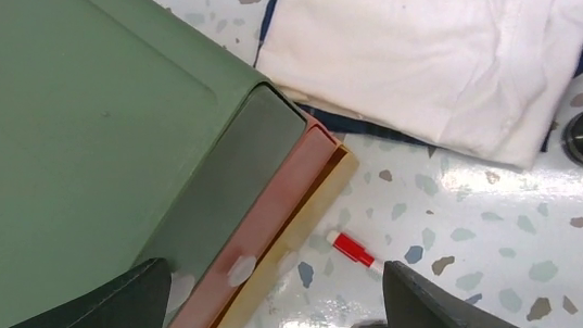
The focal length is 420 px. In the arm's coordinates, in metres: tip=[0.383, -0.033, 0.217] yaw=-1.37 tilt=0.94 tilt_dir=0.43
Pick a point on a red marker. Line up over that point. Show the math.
Red marker: at (343, 243)
Spot straight below the gripper: (359, 245)
Gap right in the picture ≈ -0.012 m
Gap up in the picture ≈ 0.001 m
Picture right, in the arm's axes = (cos(yaw), sin(yaw)) = (cos(-1.37), sin(-1.37)) = (0.199, -0.980)
Picture up, in the arm's axes = (-sin(yaw), cos(yaw)) = (0.980, 0.199)
Move = gap right × picture right + gap up × picture up = -0.012 × (0.199, -0.980) + 0.001 × (0.980, 0.199) = (-0.001, 0.012) m
Target = tip + move = (0.383, -0.033) + (-0.001, 0.012) = (0.382, -0.021) m
Length of the move = √((-0.001)² + 0.012²) = 0.012 m
Lined up before moving (within 0.02 m)? 0.012 < 0.02, so yes
